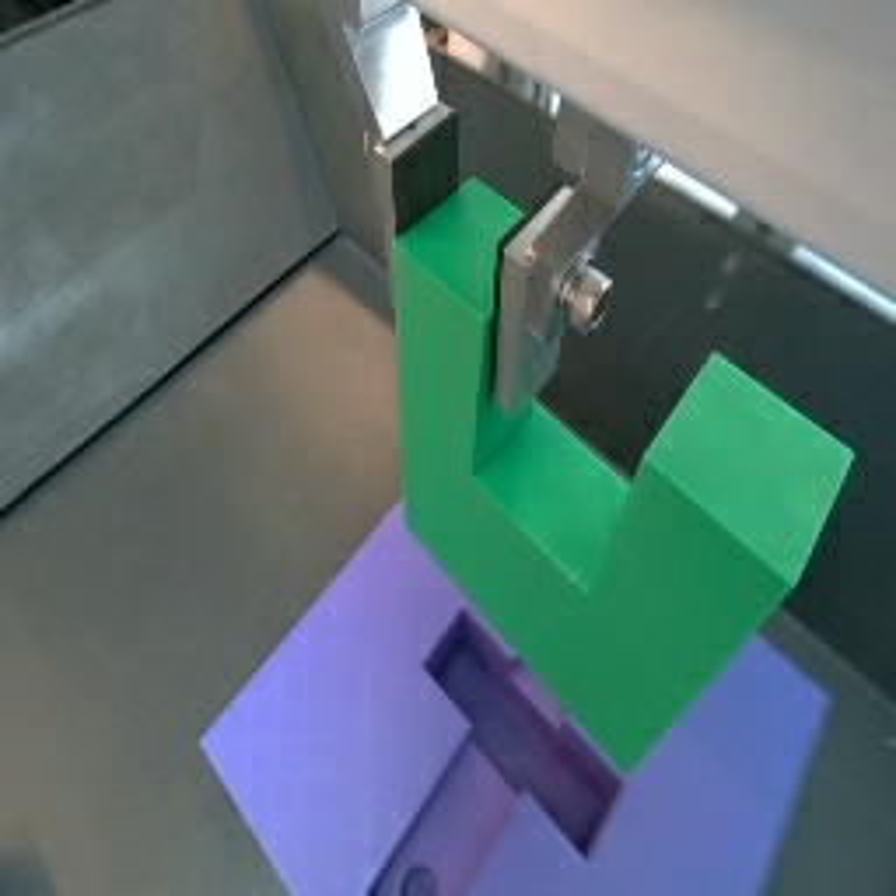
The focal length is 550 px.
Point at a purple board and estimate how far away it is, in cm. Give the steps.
Pixel: (390, 743)
Opposite edges: (260, 668), (773, 857)
Span in the image = √((773 − 260)² + (857 − 668)²) = 547 px
Physical span ≈ 25.7 cm
Depth = focal length × physical span / span in the image = 550 × 25.7 / 547 = 25.8 cm
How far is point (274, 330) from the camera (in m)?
0.471
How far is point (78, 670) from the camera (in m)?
0.342
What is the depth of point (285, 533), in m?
0.385
